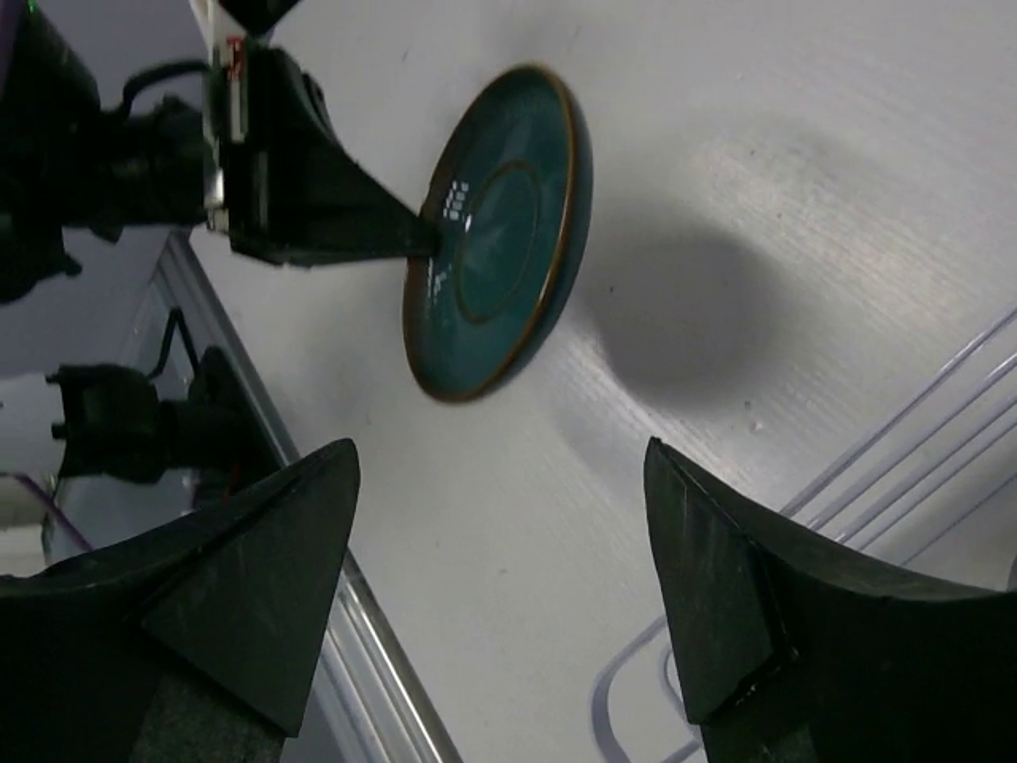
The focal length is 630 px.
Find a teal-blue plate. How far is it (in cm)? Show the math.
Location: (510, 197)
Endpoints: (459, 401), (543, 68)
Size in pixels = sqrt((543 - 459)^2 + (401 - 68)^2) = 343 px
Real size ≈ 13.0 cm
Depth = focal length * real size / size in pixels = 630 * 13.0 / 343 = 23.9 cm
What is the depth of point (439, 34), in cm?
44.8
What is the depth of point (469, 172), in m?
0.292
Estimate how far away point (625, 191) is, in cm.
34.1
